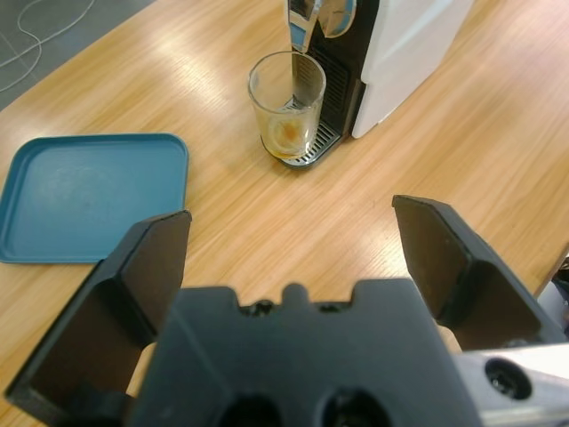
For my depth test, please say which of pixel (218, 116) and pixel (326, 111) is the farther object.
=> Pixel (218, 116).
checking depth order, pixel (312, 255) or pixel (266, 59) nearer the camera?
=> Pixel (266, 59).
If I drew a straight line from pixel (312, 255) to pixel (266, 59), how long would it be?
=> About 20.8cm.
Q: distance between pixel (218, 116) and pixel (274, 231)?
=> About 18.3cm.
How far apart are pixel (326, 111) and pixel (516, 204) in real space, point to point?
=> About 25.8cm.
depth of pixel (516, 204)
=> About 32.0cm.
Can you tell how far pixel (530, 277) is from the camera?
=> About 29.6cm.
So how far away from us is pixel (274, 231) in this picture?
=> About 32.0cm.
